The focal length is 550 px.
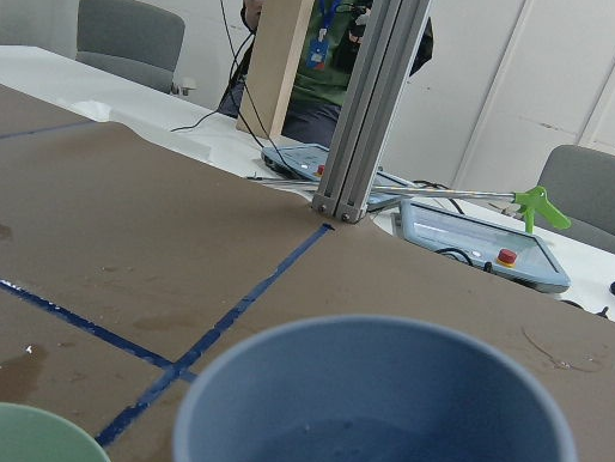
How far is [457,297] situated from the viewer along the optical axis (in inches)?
23.79

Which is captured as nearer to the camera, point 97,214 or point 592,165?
point 97,214

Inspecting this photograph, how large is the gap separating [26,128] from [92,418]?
0.519m

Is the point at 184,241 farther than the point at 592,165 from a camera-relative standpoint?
No

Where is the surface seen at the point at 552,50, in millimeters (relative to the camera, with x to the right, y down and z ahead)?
(1009, -743, 2274)

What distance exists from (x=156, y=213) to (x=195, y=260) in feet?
0.326

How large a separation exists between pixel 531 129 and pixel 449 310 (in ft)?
6.758

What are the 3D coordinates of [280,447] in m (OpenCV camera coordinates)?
(-0.009, 0.073, 0.188)

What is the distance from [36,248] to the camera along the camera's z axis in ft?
1.535

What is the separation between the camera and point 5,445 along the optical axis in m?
0.259

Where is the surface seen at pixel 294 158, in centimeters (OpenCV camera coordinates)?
(-2.7, -15.4, 117.6)

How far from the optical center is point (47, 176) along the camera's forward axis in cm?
60.1

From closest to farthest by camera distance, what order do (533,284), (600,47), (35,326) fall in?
1. (35,326)
2. (533,284)
3. (600,47)

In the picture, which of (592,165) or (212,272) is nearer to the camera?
(212,272)

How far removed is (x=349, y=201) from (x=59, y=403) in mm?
441

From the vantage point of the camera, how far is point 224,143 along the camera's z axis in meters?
1.258

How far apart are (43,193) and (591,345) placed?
0.592 metres

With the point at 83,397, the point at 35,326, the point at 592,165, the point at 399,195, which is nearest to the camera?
the point at 83,397

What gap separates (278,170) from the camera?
1147mm

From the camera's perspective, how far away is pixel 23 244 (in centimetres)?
46.9

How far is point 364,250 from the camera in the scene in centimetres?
65.0

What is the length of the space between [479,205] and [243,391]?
109.2 cm

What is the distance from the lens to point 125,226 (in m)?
0.547
